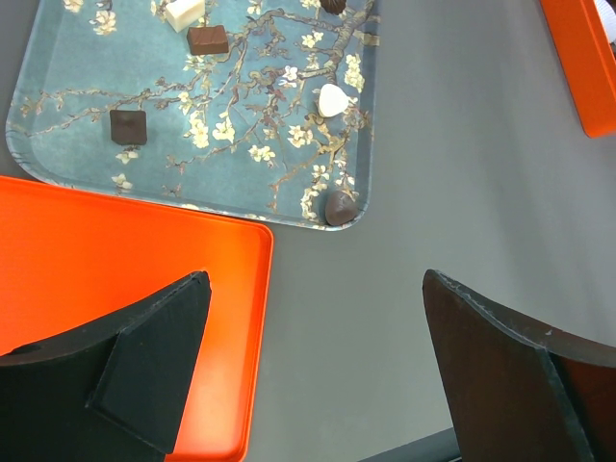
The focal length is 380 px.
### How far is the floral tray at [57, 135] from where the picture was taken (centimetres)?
Somewhere near 30.2 cm.

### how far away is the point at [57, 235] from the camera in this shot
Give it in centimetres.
Somewhere near 29.1 cm.

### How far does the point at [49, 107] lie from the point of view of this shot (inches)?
Roughly 12.0 in.

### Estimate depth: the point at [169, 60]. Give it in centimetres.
It's roughly 34.3 cm from the lens.

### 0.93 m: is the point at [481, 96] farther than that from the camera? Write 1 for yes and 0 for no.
0

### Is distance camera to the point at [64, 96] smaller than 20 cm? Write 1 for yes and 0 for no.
0

